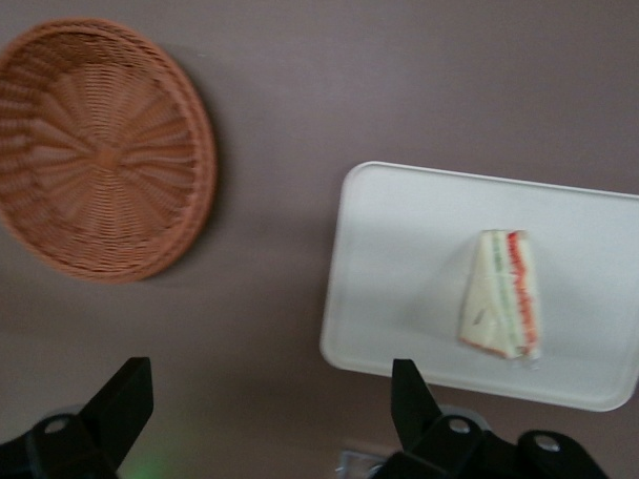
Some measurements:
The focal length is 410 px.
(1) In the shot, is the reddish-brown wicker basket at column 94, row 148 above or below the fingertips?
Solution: Above.
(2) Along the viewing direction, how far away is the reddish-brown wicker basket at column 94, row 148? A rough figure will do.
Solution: 19 inches.
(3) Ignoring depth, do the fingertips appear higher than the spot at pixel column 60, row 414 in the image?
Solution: Yes.
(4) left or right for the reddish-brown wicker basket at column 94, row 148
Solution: Left.
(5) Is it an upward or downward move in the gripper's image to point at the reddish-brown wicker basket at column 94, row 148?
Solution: Up.
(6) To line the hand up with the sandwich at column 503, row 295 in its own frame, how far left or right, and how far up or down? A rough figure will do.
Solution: 9 inches to the right and 2 inches down.
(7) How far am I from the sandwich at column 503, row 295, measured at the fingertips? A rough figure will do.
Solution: 13 inches.
